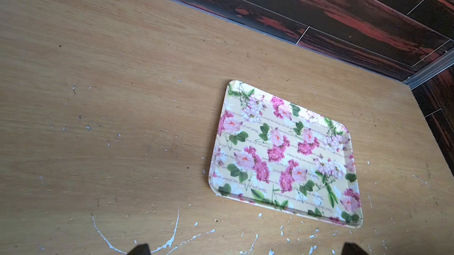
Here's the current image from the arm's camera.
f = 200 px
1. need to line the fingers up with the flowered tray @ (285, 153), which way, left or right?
right
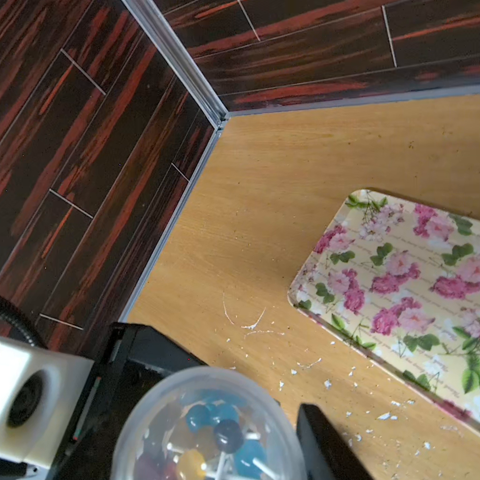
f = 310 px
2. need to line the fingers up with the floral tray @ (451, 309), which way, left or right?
right
